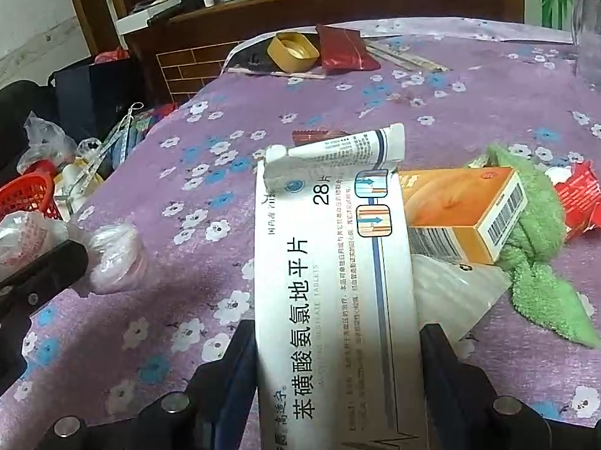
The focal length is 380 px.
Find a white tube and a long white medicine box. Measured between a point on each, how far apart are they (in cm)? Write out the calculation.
White tube: pixel (345, 148), depth ≈ 12.4 cm
Long white medicine box: pixel (339, 312), depth ≈ 11.3 cm
Gap in the image plane ≈ 5.2 cm
Depth gap = 12.4 - 11.3 = 1.1 cm
Distance = √(gap in the image plane² + depth gap²) = √(5.2² + 1.1²) = 5.3 cm
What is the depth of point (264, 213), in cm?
12.4
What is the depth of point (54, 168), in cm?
89.5
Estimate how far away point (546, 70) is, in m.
0.46
